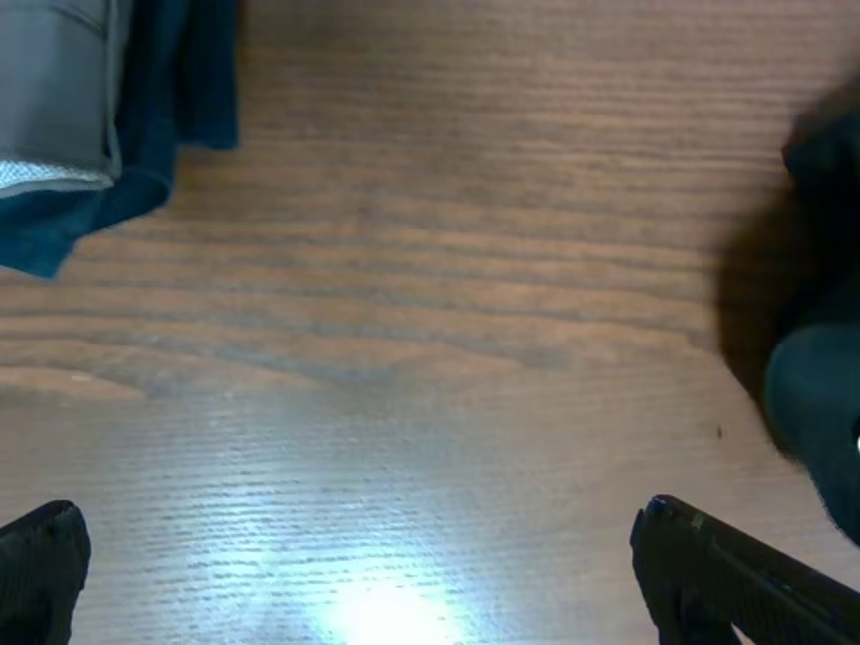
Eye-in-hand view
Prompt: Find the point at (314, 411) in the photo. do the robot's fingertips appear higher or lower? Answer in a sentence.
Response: In the photo, the robot's fingertips appear lower than the point at (314, 411).

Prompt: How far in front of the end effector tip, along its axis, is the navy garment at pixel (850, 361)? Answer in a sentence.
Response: Along the gripper's pointing direction, the navy garment at pixel (850, 361) lies ahead of the fingertips by 13.3 centimeters.

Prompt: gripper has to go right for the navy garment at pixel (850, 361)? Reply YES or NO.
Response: YES

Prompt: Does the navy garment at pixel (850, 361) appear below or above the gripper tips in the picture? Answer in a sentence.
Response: In the picture, the navy garment at pixel (850, 361) is above the gripper tips.

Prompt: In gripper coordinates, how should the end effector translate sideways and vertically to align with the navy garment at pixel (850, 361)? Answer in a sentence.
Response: Aligning the claw with the navy garment at pixel (850, 361) in the tool frame takes 19.8 centimeters to the right and 4.4 centimeters down.

